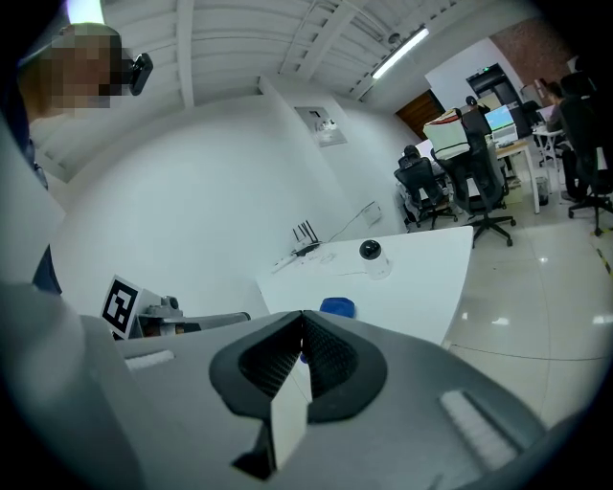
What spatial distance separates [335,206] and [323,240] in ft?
1.237

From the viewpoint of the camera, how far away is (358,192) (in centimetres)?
148.4

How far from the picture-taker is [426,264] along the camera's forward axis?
32.0cm

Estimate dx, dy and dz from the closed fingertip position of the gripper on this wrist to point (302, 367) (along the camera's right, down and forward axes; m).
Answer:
(0.003, 0.215, 0.142)

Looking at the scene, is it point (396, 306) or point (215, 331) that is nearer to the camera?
point (215, 331)

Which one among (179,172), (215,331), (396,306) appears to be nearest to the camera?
(215,331)

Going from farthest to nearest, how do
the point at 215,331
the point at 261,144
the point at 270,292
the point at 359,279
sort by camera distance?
the point at 261,144, the point at 270,292, the point at 359,279, the point at 215,331

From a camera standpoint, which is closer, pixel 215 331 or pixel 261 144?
pixel 215 331

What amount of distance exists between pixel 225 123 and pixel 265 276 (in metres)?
1.578

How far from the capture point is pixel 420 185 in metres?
1.527

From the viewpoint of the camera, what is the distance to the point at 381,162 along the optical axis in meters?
2.046

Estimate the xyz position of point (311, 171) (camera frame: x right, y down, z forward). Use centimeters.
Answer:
(8.4, -75.6, 150.3)

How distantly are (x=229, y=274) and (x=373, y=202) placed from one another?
1.637 m

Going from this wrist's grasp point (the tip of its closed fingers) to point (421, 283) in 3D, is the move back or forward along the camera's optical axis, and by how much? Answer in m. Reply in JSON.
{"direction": "forward", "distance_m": 0.172}

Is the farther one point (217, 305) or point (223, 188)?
point (223, 188)

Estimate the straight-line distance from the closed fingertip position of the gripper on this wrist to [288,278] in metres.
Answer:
0.743

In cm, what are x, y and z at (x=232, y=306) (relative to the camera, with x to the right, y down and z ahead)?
(-58.3, 54.0, 104.6)

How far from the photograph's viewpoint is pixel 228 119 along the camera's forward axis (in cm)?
115.9

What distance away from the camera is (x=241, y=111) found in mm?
1226

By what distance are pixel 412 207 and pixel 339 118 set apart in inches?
62.93

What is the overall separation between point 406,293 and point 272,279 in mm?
824

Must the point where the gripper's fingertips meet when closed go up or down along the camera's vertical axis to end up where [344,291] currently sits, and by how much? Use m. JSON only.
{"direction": "down", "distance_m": 0.110}

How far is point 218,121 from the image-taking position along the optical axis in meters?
1.116

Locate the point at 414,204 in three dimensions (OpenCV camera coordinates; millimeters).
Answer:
(1562, -512, 1736)

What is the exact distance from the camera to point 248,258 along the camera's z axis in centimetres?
115.1

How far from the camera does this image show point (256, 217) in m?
1.214

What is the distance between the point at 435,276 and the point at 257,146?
5.358ft
